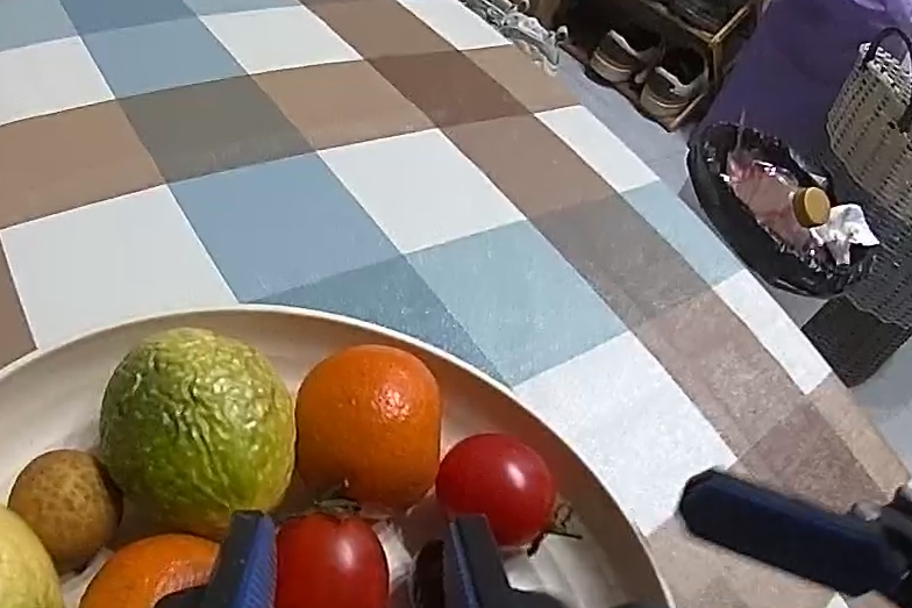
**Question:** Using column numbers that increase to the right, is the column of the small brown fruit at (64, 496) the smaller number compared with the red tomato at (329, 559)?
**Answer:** yes

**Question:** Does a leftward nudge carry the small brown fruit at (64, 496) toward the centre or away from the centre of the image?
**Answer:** away from the centre

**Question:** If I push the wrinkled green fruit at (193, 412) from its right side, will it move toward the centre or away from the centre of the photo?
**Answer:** away from the centre

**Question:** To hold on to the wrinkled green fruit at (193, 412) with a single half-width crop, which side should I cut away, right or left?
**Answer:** right

